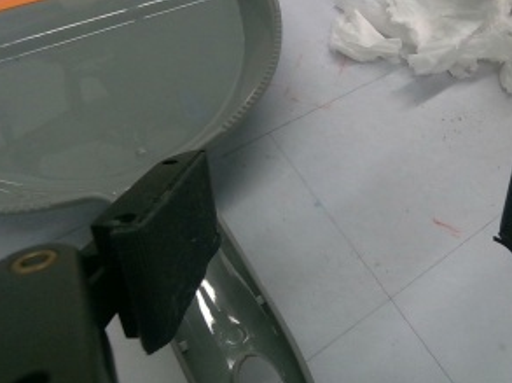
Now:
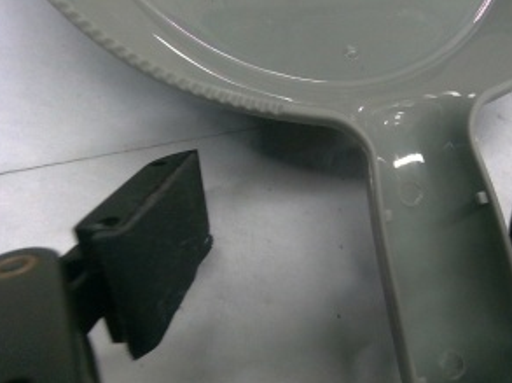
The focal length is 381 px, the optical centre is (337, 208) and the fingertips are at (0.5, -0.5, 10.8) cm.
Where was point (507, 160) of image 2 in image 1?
[281, 184]
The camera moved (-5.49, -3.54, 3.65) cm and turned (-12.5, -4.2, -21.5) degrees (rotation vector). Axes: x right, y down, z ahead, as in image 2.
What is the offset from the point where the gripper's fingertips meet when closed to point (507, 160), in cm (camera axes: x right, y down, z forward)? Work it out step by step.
Same point in image 1: (281, 184)
Lens distortion: small
With the camera's turn undone = (281, 184) rotated by (12.5, 4.2, 21.5) degrees = (336, 86)
Disparity in x = 336 − 507 = -171 px
Pixels from centre = 336 − 337 = -1 px
Depth = (focal length × move right − pixels from centre × move ahead) ÷ disparity = (381 × (-5.49) − (-1) × 3.65) ÷ (-171) = (-2091.69 − (-3.65)) ÷ (-171) = -2088.04 ÷ (-171) = 12.2 cm
Right of the camera = (x − centre x) × depth ÷ focal length = (507 − 337) × 12.2 ÷ 381 = 5.4 cm
Down from the camera = (y − centre y) × depth ÷ focal length = (160 − 208) × 12.2 ÷ 381 = -1.5 cm
Offset = (right, down, depth) − fingertips = (5.4, -1.5, 12.2) − (0.5, -0.5, 10.8) = (4.9, -1.0, 1.4) cm
Would closing now pinch that exact spot? no
